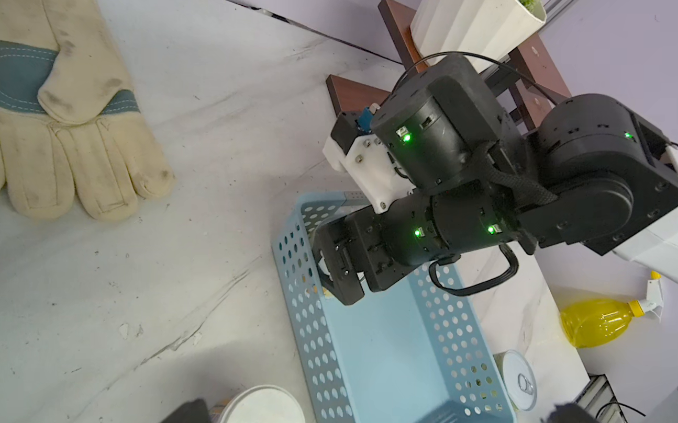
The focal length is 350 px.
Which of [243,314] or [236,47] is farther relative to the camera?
[236,47]

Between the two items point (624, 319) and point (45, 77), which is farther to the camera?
point (624, 319)

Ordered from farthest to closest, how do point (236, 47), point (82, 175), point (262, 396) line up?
point (236, 47), point (82, 175), point (262, 396)

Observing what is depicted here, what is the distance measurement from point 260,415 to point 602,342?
0.724 meters

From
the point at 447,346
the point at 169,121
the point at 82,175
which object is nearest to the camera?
the point at 82,175

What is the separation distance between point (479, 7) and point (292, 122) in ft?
0.898

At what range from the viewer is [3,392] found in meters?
0.263

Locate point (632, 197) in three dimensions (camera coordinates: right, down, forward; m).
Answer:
(0.154, -0.007, 0.167)

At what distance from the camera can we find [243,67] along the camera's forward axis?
20.02 inches

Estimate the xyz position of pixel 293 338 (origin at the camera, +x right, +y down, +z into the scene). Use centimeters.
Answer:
(-4.5, 12.6, 37.9)

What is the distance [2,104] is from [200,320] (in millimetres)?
229

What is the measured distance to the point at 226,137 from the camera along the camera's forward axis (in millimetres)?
445

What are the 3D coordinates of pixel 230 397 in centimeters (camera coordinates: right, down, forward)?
(-9.5, 15.6, 32.6)

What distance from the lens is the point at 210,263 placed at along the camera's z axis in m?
0.370

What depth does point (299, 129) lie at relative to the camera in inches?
20.35

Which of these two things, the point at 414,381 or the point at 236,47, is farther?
the point at 236,47

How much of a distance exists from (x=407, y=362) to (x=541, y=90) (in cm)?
38.0

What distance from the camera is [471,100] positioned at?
19.4 centimetres

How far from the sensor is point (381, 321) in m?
0.444

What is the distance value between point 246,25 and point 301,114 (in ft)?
0.479

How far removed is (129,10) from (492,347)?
65.3 cm

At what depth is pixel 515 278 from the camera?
66.5 centimetres

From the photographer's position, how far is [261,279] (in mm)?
389
